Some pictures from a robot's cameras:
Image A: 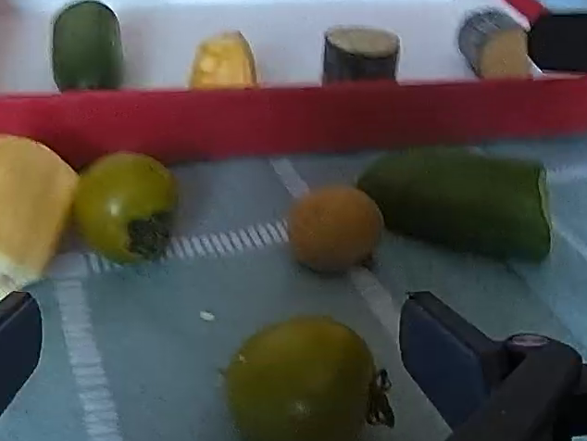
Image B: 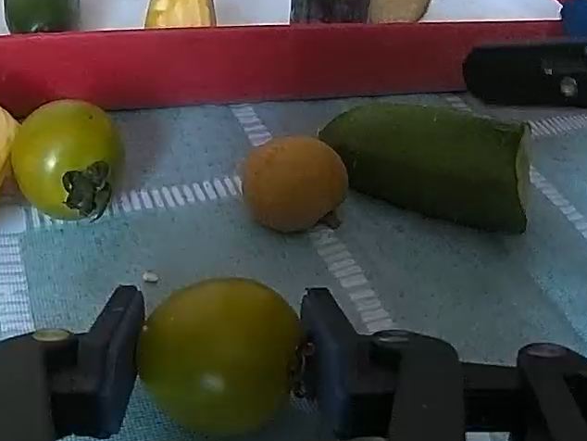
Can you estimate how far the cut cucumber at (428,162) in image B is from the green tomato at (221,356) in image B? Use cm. about 10.7 cm
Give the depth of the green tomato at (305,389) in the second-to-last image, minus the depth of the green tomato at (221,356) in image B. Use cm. 2.0 cm
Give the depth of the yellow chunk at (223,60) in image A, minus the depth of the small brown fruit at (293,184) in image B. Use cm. 6.9 cm
